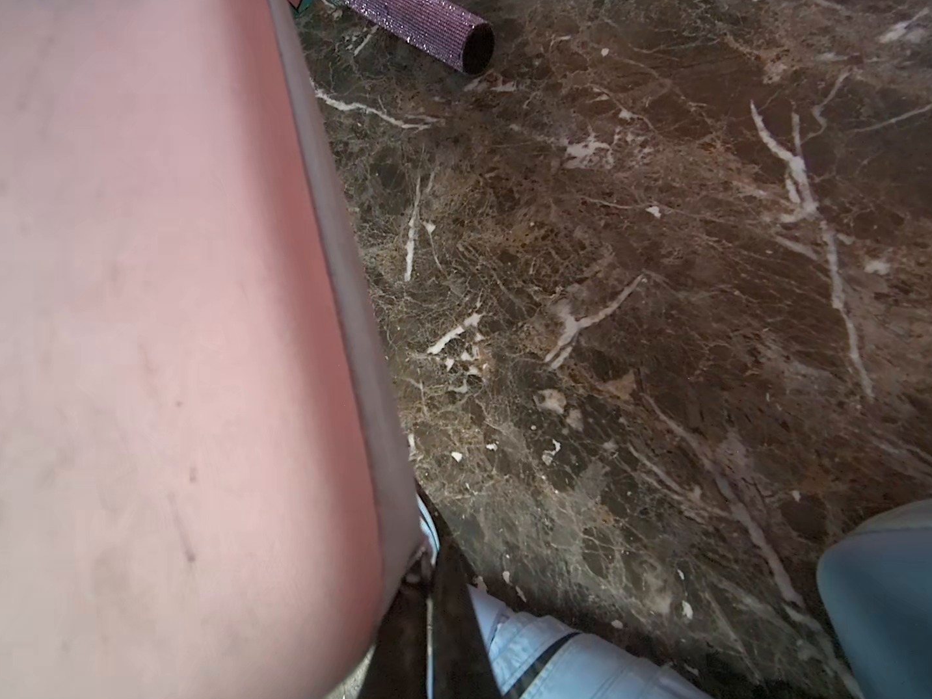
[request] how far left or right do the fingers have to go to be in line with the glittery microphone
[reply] left 0.7cm
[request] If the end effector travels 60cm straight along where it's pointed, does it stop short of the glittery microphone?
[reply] no
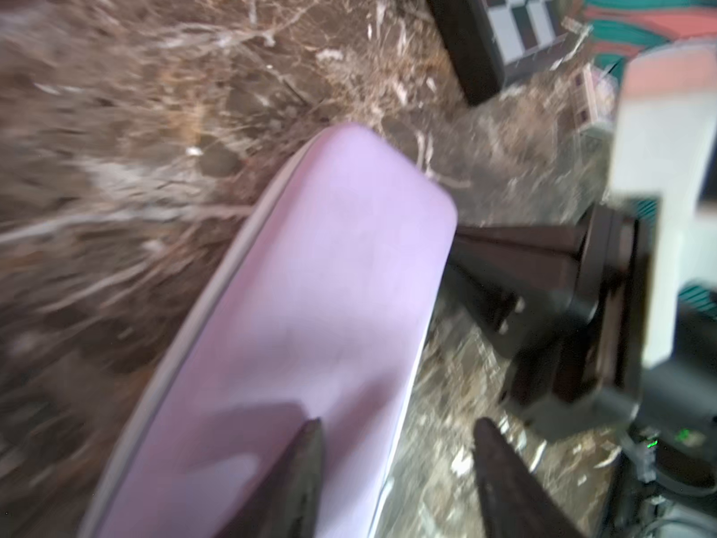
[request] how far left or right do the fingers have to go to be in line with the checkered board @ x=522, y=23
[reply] right 10.2cm
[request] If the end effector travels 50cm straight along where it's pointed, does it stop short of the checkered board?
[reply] no
